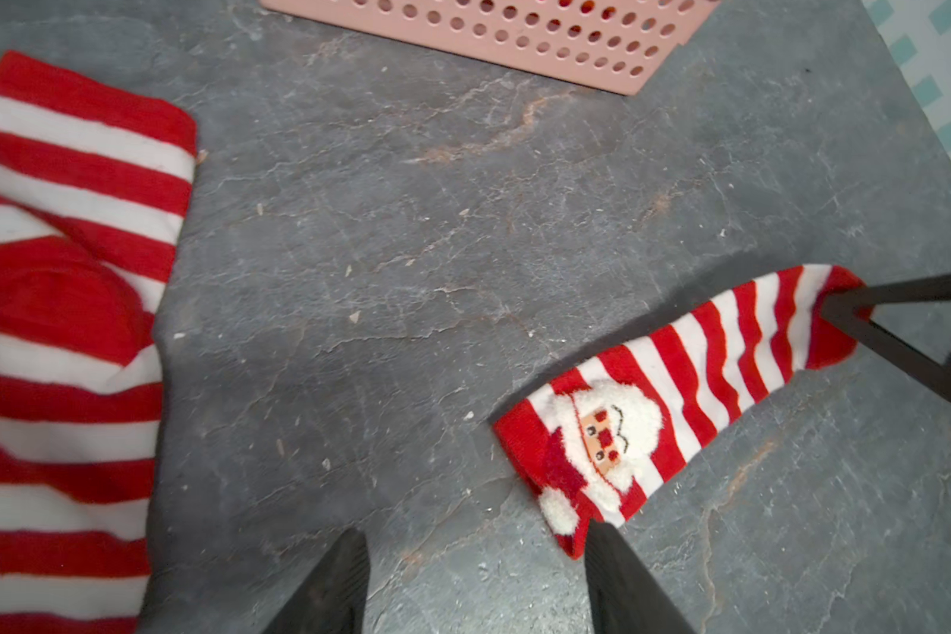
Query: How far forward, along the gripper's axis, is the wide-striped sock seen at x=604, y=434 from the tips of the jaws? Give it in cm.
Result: roughly 9.8 cm
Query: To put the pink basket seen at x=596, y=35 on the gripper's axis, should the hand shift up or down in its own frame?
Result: up
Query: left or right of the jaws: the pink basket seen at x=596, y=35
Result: right
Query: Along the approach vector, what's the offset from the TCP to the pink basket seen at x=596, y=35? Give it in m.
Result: roughly 0.254 m
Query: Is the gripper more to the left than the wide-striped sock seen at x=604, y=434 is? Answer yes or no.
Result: yes
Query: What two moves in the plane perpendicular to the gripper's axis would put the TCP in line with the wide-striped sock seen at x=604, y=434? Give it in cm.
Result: 6.8 cm to the right, 5.0 cm down
